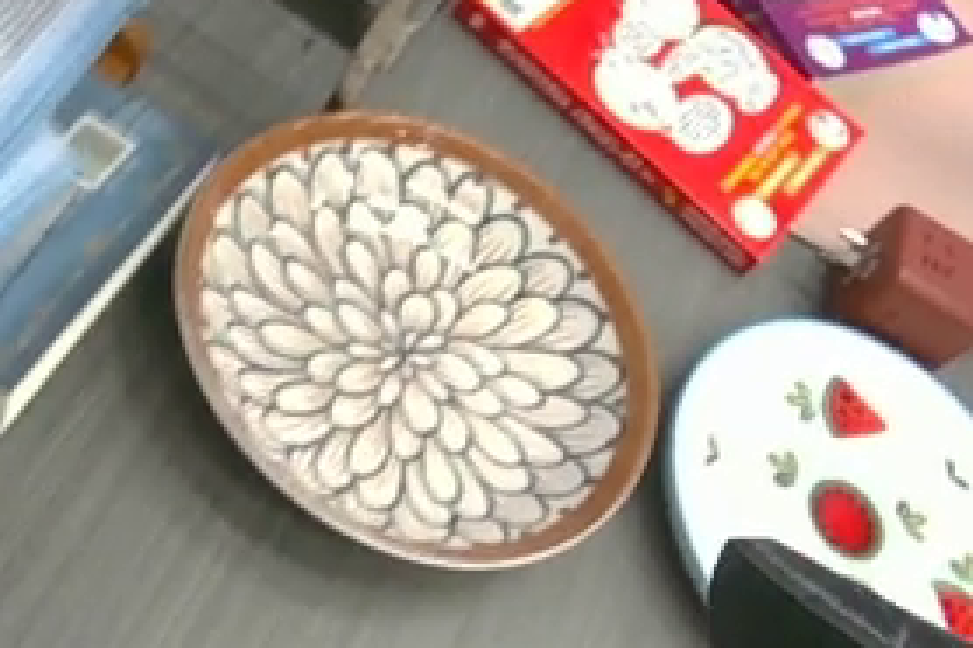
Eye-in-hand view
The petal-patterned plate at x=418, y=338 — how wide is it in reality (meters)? 0.205
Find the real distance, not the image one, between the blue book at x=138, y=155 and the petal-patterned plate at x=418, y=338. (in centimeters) 13.8
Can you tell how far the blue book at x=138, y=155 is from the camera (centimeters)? 52.3
